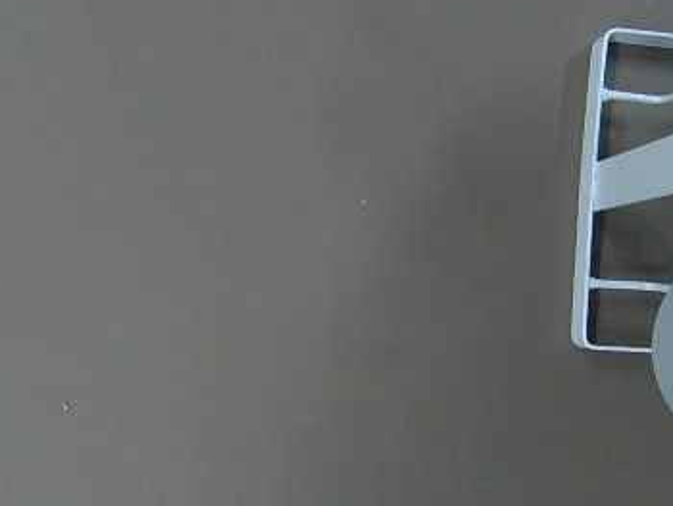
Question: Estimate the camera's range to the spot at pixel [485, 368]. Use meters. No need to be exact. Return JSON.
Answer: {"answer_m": 0.38}

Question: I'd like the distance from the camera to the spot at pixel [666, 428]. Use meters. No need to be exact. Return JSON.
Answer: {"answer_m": 0.39}

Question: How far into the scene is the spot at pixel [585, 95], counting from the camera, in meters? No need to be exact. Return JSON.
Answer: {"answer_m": 0.39}

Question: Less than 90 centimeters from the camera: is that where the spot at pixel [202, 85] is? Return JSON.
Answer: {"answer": true}

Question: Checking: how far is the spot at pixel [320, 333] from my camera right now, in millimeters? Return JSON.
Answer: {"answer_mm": 376}

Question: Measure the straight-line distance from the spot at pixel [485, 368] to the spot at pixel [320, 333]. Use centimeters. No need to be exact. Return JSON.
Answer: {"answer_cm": 7}

